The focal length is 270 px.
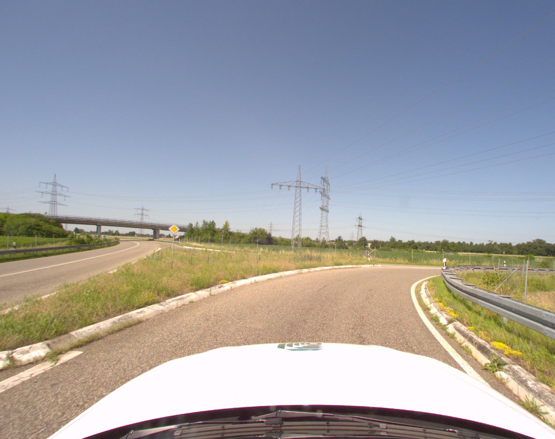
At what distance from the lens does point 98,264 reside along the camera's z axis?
59.1ft

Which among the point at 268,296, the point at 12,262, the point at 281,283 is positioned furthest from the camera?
the point at 12,262

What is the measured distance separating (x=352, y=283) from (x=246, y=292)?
4.97 metres

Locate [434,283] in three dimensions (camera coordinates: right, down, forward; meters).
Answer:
(6.21, 2.48, 10.10)

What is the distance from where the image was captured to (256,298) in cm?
699

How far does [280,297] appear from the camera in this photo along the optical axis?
734cm

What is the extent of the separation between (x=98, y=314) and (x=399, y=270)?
18.4 metres

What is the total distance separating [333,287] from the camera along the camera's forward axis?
371 inches

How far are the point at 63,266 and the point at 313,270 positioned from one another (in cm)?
1475

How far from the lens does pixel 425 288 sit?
941 centimetres

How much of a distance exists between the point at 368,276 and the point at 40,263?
21723 millimetres

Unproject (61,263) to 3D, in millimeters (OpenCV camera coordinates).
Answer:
(-14484, 2981, 19222)

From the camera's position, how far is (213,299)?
6.74 meters

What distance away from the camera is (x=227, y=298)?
7.02 metres

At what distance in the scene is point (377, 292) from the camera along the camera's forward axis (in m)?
8.68

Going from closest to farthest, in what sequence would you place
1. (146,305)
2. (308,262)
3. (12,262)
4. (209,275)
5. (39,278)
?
(146,305), (209,275), (39,278), (308,262), (12,262)

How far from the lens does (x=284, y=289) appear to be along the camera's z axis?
8.50 metres

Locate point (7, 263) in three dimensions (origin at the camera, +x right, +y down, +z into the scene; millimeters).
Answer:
(-18458, 3073, 19884)

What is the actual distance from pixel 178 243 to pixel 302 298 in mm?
56842

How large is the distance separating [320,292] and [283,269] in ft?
16.4

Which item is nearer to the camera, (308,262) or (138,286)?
(138,286)

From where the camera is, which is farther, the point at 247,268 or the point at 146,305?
the point at 247,268

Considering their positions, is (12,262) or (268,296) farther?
(12,262)
